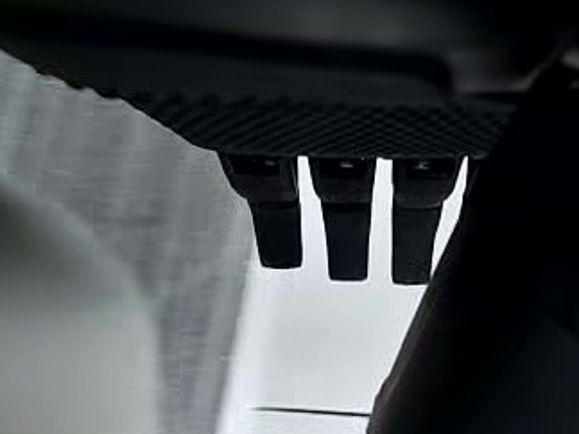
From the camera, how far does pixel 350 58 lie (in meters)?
0.052

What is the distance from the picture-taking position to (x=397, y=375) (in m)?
0.049

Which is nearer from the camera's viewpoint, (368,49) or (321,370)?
(368,49)

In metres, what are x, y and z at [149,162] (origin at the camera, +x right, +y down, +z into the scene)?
(-0.160, -0.059, 0.684)

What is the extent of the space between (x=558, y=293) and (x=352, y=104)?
0.125 ft

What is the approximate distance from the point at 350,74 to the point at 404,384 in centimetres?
3.0

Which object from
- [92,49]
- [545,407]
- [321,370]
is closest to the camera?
[545,407]

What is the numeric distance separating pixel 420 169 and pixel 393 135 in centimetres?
3.0

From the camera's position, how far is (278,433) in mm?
523

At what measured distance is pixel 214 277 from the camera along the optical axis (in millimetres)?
675

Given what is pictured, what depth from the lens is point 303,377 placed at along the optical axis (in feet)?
1.665

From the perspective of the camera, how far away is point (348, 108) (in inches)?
2.76

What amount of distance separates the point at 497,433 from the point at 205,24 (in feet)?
0.142

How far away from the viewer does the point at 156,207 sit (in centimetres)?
67.0

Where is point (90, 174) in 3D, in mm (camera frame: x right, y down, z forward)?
(-214, -41, 649)

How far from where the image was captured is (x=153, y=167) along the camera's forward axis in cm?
68.3

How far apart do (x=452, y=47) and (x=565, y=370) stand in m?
0.029

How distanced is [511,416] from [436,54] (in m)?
0.032

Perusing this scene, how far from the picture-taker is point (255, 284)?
69.4cm

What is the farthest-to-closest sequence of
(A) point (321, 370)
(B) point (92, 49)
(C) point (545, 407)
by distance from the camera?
(A) point (321, 370)
(B) point (92, 49)
(C) point (545, 407)

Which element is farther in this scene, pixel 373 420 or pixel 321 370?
pixel 321 370

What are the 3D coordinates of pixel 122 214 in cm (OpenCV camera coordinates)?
(-18.4, 0.1, 65.1)
